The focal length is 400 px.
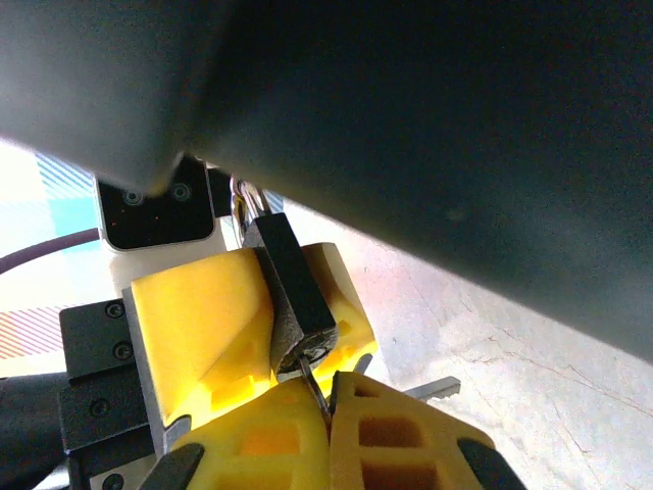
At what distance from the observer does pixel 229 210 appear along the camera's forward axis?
0.18m

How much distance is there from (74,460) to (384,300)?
0.631 ft

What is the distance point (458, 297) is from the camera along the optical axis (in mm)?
188

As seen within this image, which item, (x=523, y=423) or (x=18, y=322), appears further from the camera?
(x=18, y=322)

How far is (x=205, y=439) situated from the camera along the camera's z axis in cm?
6.4

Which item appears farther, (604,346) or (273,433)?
(604,346)

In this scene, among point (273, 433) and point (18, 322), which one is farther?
point (18, 322)

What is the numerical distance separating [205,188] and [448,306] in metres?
0.13

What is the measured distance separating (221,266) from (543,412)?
0.422ft

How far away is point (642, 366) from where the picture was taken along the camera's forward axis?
0.352 feet

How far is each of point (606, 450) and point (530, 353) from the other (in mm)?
36

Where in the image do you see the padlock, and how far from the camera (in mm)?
[296, 285], 80 mm

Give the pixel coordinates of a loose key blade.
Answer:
(434, 389)

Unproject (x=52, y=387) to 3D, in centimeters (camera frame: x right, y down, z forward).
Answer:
(-12.5, 6.6, 18.4)

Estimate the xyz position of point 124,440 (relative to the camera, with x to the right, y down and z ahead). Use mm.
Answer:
(-65, 64, 131)

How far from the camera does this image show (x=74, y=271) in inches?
24.67

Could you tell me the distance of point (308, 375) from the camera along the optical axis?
0.09 m

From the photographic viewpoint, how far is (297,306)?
7.8 cm

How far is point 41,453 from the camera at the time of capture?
16.8 centimetres
